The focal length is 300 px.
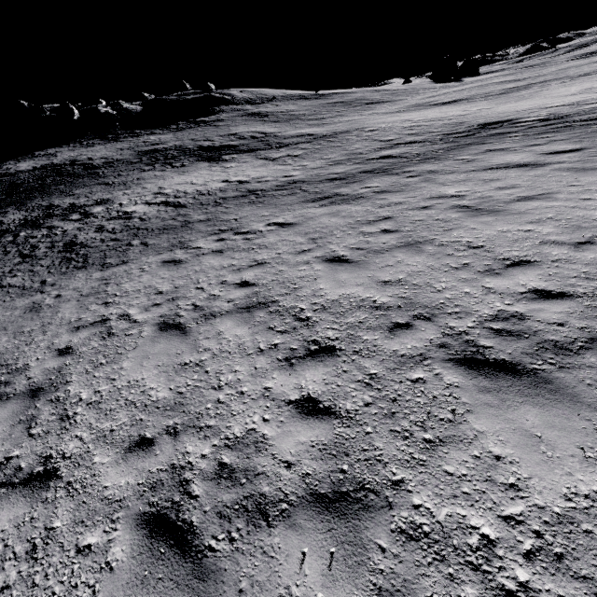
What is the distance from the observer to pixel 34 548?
3.17 meters

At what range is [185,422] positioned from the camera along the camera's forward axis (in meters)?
4.14

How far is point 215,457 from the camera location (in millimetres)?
3596

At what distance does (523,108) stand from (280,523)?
94.5ft

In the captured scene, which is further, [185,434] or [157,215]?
[157,215]

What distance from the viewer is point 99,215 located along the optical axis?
57.5 feet

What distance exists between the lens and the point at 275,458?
3420mm

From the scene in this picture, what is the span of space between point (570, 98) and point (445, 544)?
29.9 meters

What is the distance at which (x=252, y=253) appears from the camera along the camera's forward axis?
896 cm

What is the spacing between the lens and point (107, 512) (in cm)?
332

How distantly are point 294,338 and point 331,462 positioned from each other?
7.38ft

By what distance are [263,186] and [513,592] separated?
56.0 feet

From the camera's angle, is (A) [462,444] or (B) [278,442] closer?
(A) [462,444]

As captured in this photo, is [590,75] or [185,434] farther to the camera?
[590,75]

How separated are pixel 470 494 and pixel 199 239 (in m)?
10.9

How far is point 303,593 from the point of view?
95.0 inches

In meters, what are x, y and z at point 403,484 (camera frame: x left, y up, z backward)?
(-1.02, -1.82, -2.91)

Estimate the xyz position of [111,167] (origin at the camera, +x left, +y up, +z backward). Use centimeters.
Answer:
(1823, 1277, -2909)

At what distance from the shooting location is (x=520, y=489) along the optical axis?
2.68 meters

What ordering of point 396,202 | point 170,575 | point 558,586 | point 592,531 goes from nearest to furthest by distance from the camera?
1. point 558,586
2. point 592,531
3. point 170,575
4. point 396,202

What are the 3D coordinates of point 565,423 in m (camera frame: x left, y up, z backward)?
(-2.74, -1.28, -3.06)

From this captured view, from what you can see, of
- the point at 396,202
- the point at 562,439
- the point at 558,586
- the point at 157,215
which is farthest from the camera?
the point at 157,215

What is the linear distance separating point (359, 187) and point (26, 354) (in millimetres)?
12260
